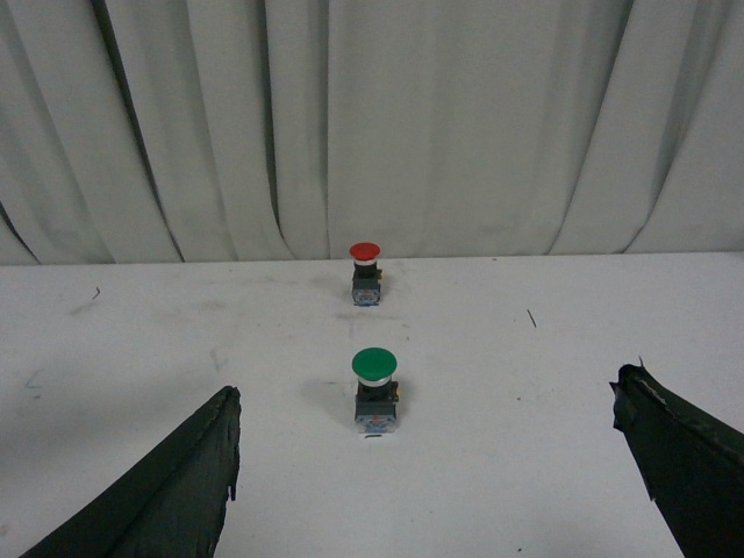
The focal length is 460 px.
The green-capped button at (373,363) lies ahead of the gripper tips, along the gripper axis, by 0.23 meters.
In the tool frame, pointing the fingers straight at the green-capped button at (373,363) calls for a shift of 0.01 meters to the left and 0.18 meters down.
